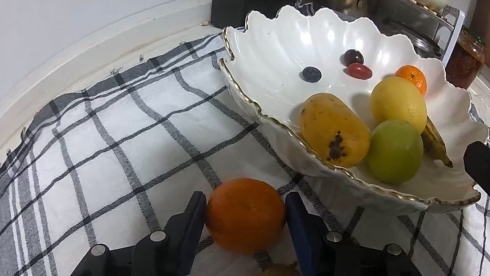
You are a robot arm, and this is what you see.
* **the orange seen at x=245, y=210 width:** 41 mm
* **camera depth of the yellow-brown fruit seen at x=334, y=132:** 125 mm
* **farther from lens, the checked cloth seen at x=115, y=157 or the orange seen at x=245, y=210:** the checked cloth
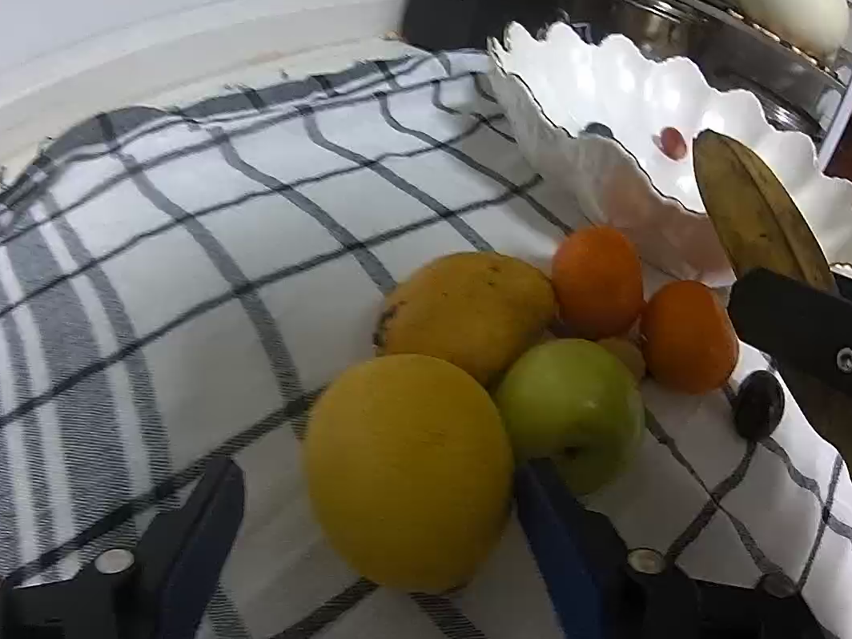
* **the fruit seen at x=409, y=464 width:** 47 mm
* **camera depth of the fruit seen at x=409, y=464:** 101 mm
* **farther from lens, the black knife block seen at x=463, y=1 or the bowl seen at x=560, y=84:** the black knife block
